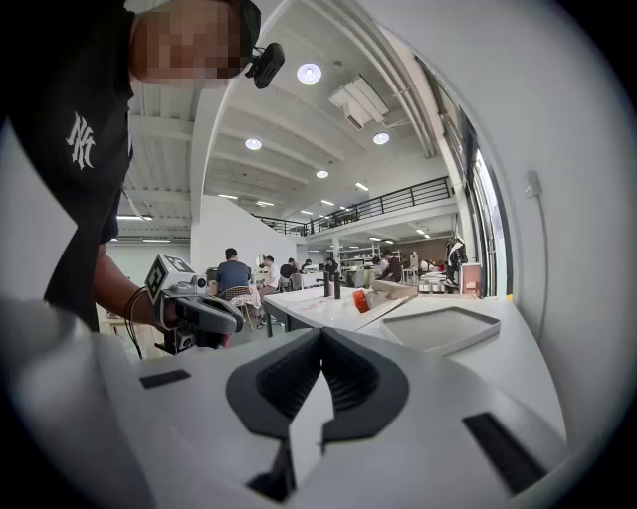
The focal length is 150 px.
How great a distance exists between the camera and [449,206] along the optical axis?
3757 millimetres

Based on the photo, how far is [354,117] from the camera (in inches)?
129.67

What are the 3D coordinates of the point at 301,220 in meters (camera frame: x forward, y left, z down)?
(7.754, 1.047, -1.767)

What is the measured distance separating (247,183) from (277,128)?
9.721 ft

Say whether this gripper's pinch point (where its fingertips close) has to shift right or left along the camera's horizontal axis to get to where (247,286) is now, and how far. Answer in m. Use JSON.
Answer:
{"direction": "left", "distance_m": 1.143}

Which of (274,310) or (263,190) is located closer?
(274,310)

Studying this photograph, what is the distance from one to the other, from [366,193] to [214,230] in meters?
6.116

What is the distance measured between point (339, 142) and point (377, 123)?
1.558 m

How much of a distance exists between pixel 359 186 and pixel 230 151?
5342 millimetres

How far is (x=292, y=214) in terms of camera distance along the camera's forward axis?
292.18 inches

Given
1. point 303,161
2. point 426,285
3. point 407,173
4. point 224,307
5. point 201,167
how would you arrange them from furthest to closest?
1. point 303,161
2. point 407,173
3. point 426,285
4. point 201,167
5. point 224,307

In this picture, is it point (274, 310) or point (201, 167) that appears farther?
point (201, 167)

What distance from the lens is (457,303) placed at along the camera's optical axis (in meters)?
0.620

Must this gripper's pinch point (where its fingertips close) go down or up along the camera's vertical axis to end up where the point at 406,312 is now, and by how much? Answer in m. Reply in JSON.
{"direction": "down", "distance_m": 0.242}

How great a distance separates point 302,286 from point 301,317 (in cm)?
330.9

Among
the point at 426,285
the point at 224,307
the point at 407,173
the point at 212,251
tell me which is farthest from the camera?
the point at 407,173

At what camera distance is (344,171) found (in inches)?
240.38

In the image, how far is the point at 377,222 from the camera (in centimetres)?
563.9

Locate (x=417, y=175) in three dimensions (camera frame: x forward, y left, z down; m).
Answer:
(4.571, -3.530, -2.866)

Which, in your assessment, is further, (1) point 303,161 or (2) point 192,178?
(1) point 303,161

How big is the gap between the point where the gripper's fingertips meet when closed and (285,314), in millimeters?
785

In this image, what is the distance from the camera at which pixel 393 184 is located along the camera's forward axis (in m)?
5.156

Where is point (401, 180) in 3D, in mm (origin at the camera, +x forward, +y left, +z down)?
(4950, -3048, -2775)

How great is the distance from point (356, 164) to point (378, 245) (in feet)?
12.461

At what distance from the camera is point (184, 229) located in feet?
13.162

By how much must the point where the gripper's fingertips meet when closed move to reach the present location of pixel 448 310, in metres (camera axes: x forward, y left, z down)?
(0.422, -0.577, 0.203)

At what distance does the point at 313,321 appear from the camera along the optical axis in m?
0.595
